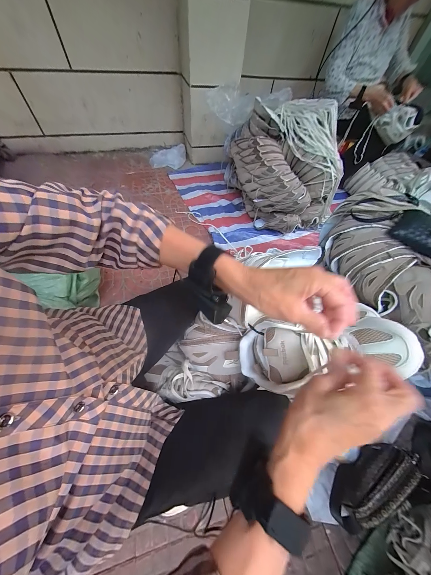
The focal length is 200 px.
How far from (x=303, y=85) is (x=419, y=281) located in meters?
1.364

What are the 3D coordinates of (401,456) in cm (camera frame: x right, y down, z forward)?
(49.5, 44.9, 53.0)

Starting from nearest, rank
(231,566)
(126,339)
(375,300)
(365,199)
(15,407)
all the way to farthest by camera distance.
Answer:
(231,566) < (15,407) < (126,339) < (375,300) < (365,199)

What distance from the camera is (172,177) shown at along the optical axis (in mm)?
1373

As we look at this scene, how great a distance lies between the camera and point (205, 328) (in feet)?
1.395

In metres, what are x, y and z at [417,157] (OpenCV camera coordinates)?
(1.403, -0.904, 1.385)

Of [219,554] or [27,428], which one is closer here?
[219,554]

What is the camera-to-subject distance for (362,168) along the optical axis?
3.850 ft

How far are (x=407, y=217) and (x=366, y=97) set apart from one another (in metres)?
0.934

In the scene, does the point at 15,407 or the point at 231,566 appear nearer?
the point at 231,566

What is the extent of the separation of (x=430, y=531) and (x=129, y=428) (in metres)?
0.741

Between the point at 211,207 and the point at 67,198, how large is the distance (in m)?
1.122

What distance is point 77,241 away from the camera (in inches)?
9.24

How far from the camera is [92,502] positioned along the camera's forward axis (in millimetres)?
225

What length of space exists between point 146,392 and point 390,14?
160.7 cm

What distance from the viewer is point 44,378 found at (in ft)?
0.648

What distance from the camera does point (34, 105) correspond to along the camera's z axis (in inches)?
49.08

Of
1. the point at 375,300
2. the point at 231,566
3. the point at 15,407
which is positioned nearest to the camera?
the point at 231,566

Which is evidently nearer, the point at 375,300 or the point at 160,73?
the point at 375,300

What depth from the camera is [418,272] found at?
43.3 cm

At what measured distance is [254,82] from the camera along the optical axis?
3.882ft

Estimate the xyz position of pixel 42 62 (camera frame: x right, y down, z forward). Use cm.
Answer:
(-85.5, -111.0, 98.3)

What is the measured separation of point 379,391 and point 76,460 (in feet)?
1.022
